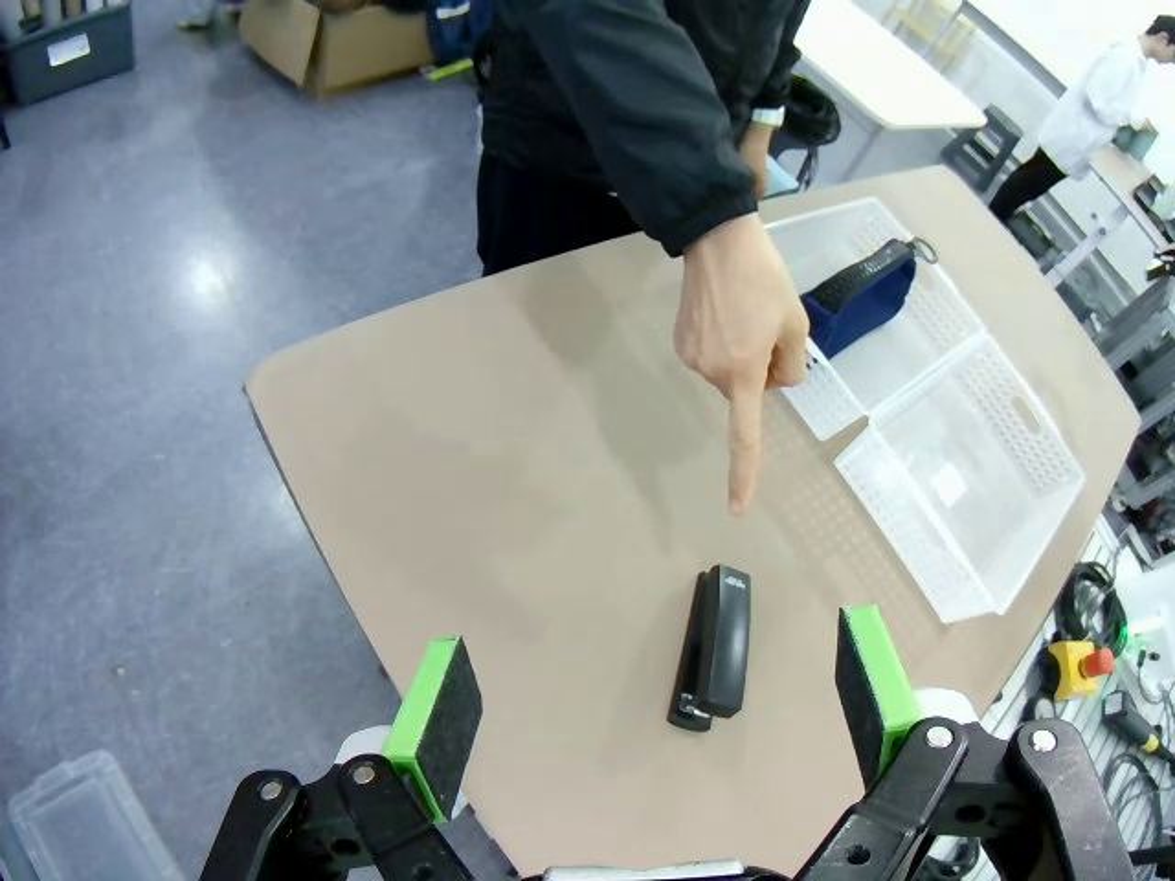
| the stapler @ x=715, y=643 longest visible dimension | 121 millimetres |
